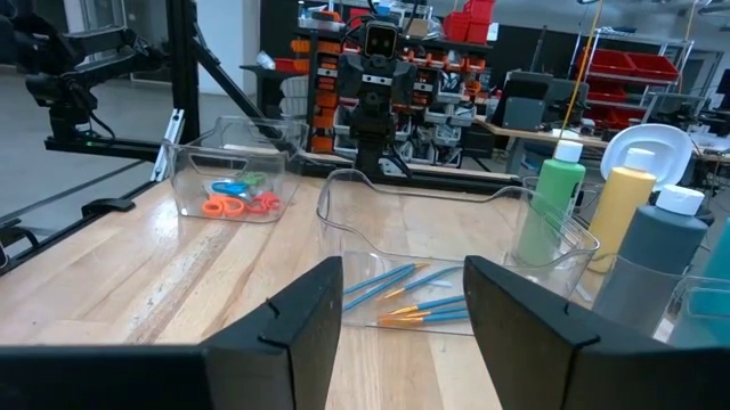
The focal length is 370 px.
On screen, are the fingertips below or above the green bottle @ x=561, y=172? below
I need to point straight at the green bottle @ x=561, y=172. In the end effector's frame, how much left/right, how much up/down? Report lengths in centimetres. right by 22.5 and down by 6.1
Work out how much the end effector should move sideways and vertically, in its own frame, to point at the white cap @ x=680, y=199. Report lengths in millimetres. right by 246 and down by 44
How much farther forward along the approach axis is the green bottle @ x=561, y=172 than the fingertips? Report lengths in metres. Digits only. 0.334
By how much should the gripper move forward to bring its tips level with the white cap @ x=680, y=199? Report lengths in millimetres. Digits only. 185
